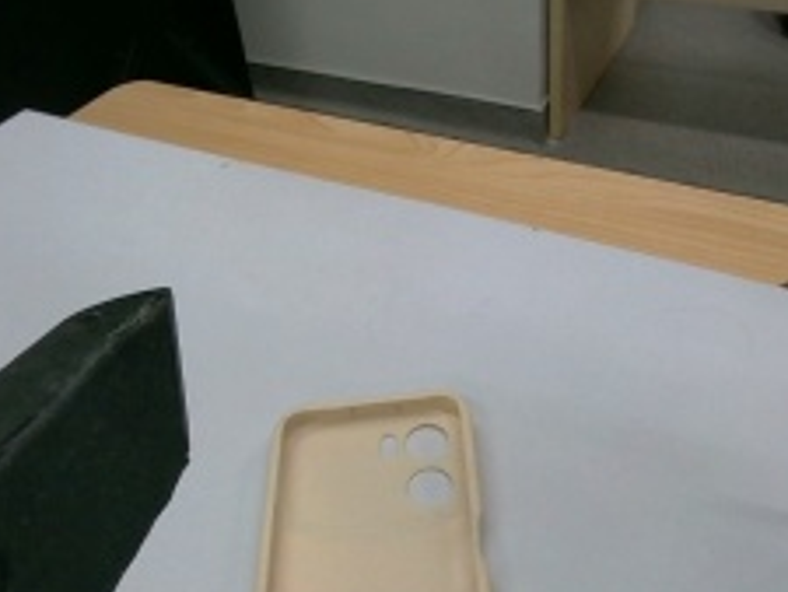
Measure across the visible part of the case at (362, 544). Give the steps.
True span: about 8.0 cm
Edges: (260, 544), (481, 544)
Apparent span = 481 - 260 = 221 px
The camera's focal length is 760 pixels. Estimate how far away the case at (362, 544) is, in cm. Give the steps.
Depth = focal length * true span / apparent span = 760 * 8.0 / 221 = 27.5 cm
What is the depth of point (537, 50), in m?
1.515
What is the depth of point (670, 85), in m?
1.795
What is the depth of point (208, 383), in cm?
34.6
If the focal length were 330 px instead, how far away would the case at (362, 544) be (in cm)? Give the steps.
Depth = focal length * true span / apparent span = 330 * 8.0 / 221 = 11.9 cm
